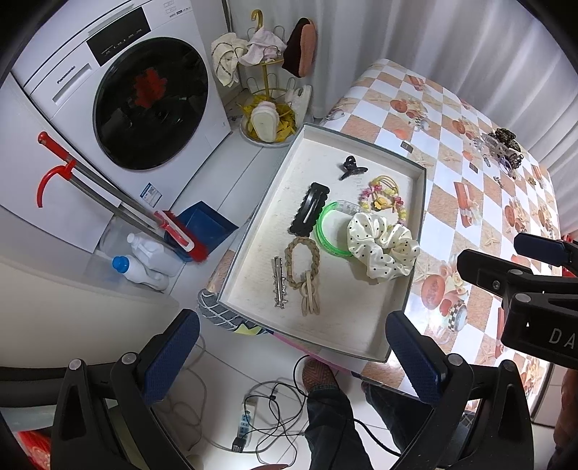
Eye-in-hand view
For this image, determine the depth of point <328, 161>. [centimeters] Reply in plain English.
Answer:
Point <328, 161> appears at a camera distance of 33.3 centimeters.
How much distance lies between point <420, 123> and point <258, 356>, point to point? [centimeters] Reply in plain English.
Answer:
In the real scene, point <420, 123> and point <258, 356> are separated by 90.3 centimeters, point to point.
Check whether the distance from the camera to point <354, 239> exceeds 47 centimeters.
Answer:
No
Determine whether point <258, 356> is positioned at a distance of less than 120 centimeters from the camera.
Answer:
Yes
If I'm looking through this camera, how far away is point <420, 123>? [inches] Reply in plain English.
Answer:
Seen from the camera, point <420, 123> lies at a depth of 14.8 inches.
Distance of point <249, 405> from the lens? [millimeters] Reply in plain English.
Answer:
Point <249, 405> lies at roughly 690 millimeters from the camera.
